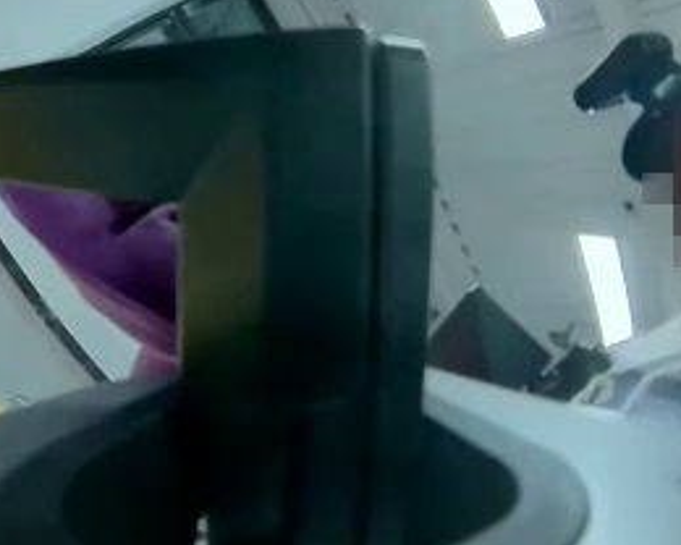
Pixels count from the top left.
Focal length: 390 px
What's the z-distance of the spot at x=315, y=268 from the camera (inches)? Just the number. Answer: 2.7
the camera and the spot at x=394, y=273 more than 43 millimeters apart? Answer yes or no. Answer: Yes
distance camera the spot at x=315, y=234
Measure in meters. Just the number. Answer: 0.069
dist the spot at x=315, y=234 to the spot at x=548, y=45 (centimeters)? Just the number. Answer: 200.6
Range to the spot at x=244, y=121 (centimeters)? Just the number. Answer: 6.3
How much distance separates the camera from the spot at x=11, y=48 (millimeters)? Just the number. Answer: 1557
